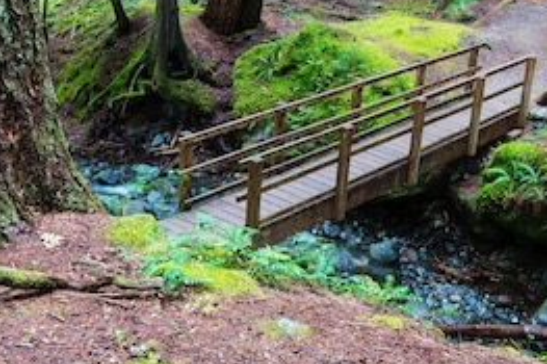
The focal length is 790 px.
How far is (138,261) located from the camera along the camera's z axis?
19.5 ft

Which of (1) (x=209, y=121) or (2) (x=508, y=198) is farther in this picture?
(1) (x=209, y=121)

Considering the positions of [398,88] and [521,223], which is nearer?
[521,223]

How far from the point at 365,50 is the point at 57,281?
24.3ft

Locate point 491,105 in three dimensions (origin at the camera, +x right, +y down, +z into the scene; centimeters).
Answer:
(321, -113, 1129)

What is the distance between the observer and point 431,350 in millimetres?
5956

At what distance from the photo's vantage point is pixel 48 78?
6336 millimetres

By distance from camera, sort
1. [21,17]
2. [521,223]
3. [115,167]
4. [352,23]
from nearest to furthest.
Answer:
[21,17], [521,223], [115,167], [352,23]

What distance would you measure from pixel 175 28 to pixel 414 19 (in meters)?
4.74

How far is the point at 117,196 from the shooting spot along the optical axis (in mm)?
10087

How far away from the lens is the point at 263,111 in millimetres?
10431

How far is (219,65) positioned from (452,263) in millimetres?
4876

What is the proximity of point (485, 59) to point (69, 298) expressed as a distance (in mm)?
9659

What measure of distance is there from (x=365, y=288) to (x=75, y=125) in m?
6.17

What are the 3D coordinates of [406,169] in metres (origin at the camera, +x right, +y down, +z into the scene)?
(1.69, -0.16, 9.83)

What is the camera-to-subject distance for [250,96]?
37.0ft

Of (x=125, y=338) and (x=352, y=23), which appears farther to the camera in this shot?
(x=352, y=23)

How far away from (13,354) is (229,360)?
1257 millimetres

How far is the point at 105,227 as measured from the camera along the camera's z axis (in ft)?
20.9

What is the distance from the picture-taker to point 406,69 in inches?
397

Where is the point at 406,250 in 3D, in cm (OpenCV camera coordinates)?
(171, 87, 996)

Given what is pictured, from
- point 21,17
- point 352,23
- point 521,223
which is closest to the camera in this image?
point 21,17

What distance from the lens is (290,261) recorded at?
289 inches
